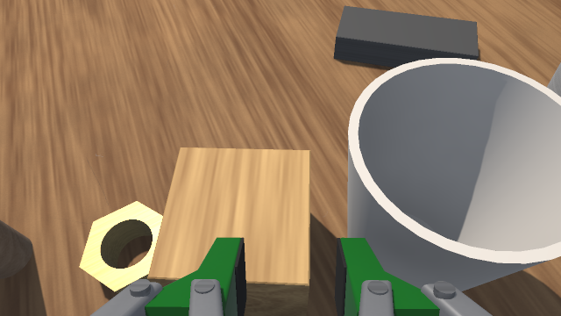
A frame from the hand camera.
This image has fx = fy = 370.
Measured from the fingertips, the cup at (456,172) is 9.1 cm away.
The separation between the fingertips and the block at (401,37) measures 19.6 cm.
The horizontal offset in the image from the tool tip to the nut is 8.8 cm left.
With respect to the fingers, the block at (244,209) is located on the left.
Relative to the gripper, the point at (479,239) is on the right.
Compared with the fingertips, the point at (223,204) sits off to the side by 2.6 cm left.
